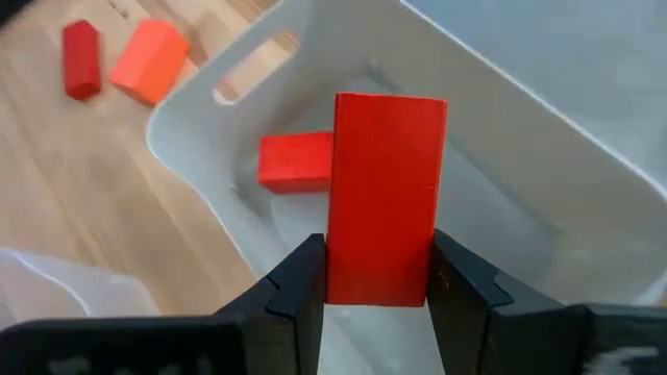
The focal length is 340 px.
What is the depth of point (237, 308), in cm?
6.2
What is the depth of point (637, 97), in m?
0.20
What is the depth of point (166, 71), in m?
0.27
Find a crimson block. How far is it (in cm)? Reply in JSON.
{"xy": [386, 178], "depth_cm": 9.1}
